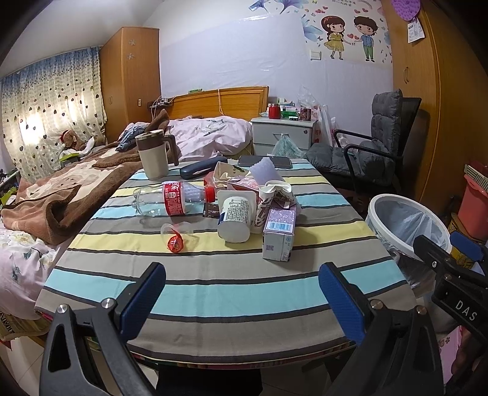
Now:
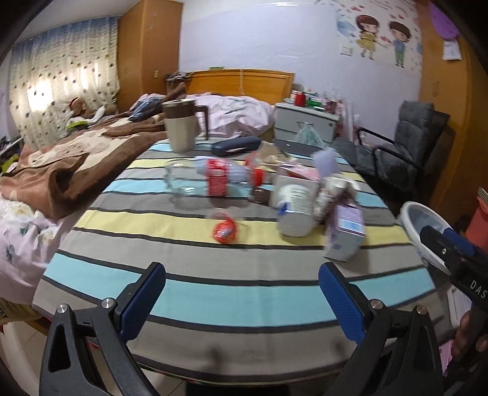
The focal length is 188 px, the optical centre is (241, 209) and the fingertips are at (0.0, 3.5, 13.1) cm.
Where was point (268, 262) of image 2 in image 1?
[208, 265]
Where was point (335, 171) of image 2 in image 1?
[273, 178]
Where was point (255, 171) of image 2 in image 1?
[207, 189]
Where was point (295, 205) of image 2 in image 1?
[230, 214]
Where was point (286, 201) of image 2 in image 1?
[223, 212]
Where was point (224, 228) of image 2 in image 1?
[175, 240]
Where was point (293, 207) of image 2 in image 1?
[228, 217]
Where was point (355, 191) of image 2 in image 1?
[288, 193]
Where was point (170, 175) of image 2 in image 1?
[138, 201]
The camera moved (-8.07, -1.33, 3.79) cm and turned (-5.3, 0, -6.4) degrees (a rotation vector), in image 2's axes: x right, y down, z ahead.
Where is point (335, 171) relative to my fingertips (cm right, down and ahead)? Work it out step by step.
Match in image 1: (273, 178)
Lens distortion: too large to triangulate
Estimated depth ≈ 24.6 cm
Right of the camera ≈ 13.8 cm
Down from the camera ≈ -5.6 cm
From the fingertips = (right, down, depth) - fingertips = (13.8, -5.6, 24.6) - (0.0, 3.5, 13.1) = (13.8, -9.1, 11.5) cm
If I closed now, would that point be between the fingertips? no
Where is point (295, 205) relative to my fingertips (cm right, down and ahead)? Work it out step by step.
Match in image 1: (230, 214)
Lens distortion: small
Without the rotation = (230, 214) rotated by (5.3, 0, 6.4) degrees = (230, 195)
Disparity in x = 230 - 295 = -65 px
Pixels from centre = 230 - 241 = -11 px
Depth = (focal length × move right - pixels from centre × move ahead) / disparity = (188 × (-8.07) - (-11) × 3.79) / (-65) = (-1517.16 - (-41.69)) / (-65) = -1475.47 / (-65) = 22.7 cm
Right of the camera ≈ 6.8 cm
Down from the camera ≈ -0.6 cm
From the fingertips = (right, down, depth) - fingertips = (6.8, -0.6, 22.7) - (0.0, 3.5, 13.1) = (6.8, -4.1, 9.6) cm
If I closed now, would that point be between the fingertips? no
